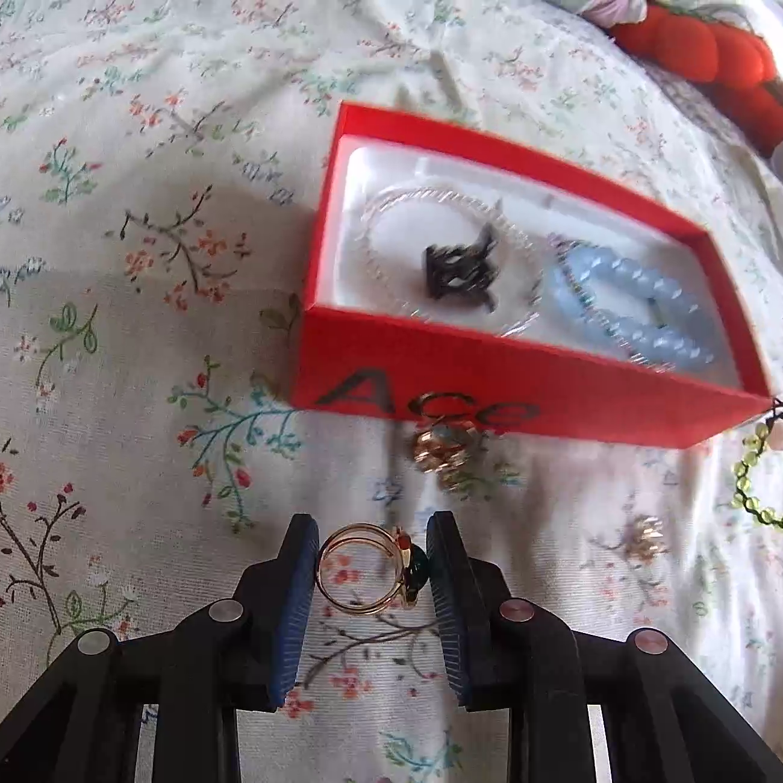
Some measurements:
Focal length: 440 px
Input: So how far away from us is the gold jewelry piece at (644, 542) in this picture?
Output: 15.1cm
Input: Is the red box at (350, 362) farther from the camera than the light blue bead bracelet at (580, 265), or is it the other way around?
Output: the light blue bead bracelet
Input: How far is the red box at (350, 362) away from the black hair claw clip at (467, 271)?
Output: 4.3cm
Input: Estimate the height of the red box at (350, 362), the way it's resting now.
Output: 6.4cm
